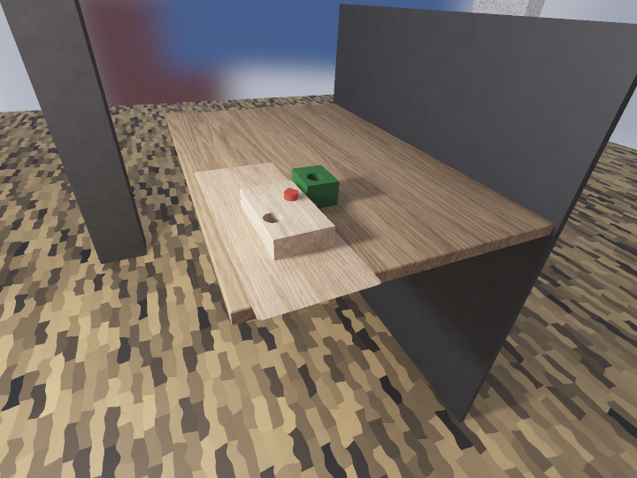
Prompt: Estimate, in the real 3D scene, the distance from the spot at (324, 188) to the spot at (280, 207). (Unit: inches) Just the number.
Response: 4.9

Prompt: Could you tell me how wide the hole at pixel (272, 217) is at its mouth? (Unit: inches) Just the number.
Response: 1.5

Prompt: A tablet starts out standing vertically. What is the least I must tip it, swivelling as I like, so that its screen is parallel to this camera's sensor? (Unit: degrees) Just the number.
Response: 34

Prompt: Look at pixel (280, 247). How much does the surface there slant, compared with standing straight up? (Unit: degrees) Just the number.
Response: 0

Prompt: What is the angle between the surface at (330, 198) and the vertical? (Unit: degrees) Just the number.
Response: 0

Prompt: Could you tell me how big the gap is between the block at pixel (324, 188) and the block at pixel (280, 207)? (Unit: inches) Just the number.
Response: 0.3

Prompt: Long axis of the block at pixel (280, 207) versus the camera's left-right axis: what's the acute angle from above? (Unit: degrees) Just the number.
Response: 64

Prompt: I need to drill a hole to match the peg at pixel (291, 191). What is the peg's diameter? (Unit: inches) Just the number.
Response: 1.2

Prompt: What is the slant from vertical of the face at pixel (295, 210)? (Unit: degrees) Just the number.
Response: 90

